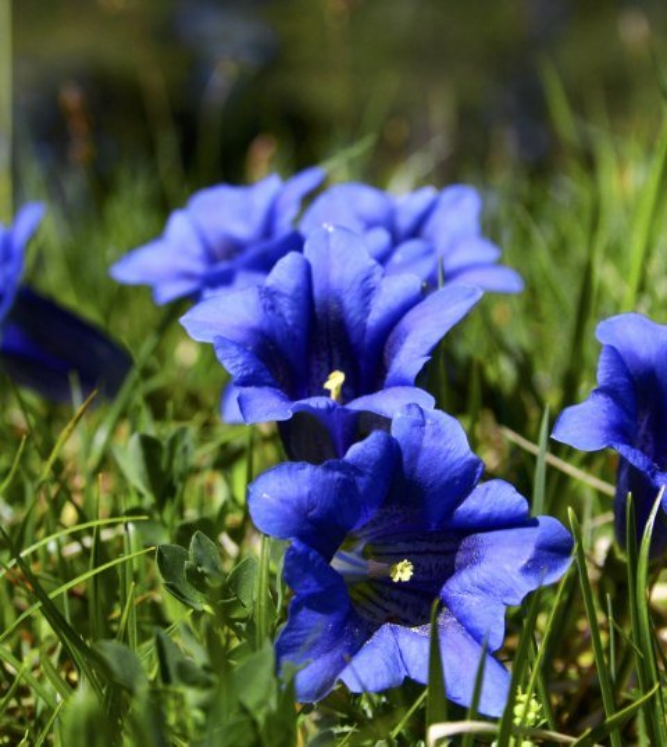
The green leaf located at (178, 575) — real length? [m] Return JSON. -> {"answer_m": 0.012}
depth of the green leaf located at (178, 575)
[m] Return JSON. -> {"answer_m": 0.268}
